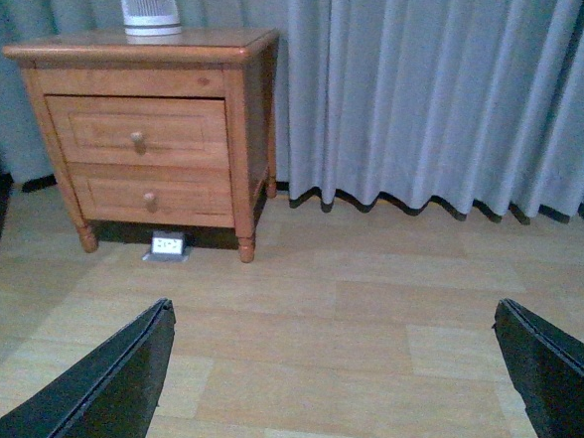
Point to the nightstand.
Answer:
[142, 52]

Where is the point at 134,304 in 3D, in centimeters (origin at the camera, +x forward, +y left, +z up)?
(90.2, 35.8, -19.5)

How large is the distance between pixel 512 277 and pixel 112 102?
3.264 ft

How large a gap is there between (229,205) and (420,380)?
526 millimetres

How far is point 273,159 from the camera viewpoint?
3.905ft

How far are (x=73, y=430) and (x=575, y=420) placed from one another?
0.299 feet

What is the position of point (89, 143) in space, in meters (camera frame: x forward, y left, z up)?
(0.850, 0.431, 0.161)

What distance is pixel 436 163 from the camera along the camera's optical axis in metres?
1.094

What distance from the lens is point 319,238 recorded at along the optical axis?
3.703 feet

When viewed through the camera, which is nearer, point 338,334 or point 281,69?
point 338,334

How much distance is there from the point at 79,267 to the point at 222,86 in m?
0.623

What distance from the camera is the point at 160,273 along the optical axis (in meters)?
0.999

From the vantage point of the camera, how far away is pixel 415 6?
90.6 cm

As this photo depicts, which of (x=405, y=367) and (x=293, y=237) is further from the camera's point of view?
(x=293, y=237)

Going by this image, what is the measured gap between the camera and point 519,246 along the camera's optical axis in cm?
106.9

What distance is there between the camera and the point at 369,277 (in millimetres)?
975

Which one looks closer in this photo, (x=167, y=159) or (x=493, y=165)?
(x=167, y=159)

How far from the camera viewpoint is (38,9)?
1.034 meters
